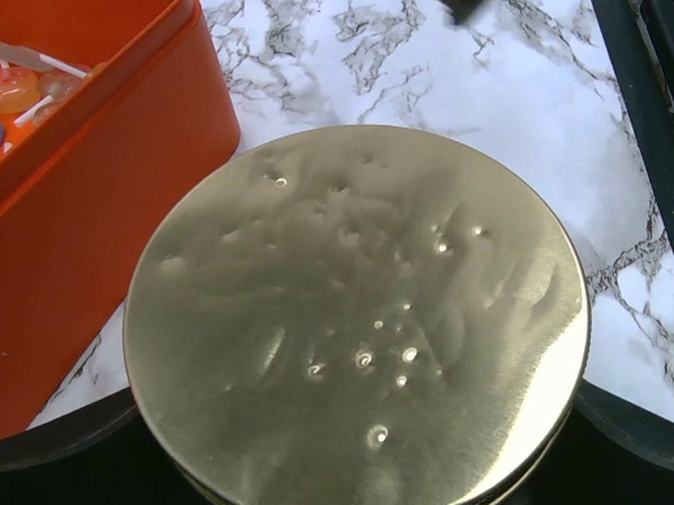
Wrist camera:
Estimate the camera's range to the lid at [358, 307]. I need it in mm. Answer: 87 mm
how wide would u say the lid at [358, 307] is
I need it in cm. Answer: 7.8 cm
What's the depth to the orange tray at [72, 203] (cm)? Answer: 13.5 cm
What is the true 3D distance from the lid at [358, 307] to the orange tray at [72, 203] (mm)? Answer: 97 mm
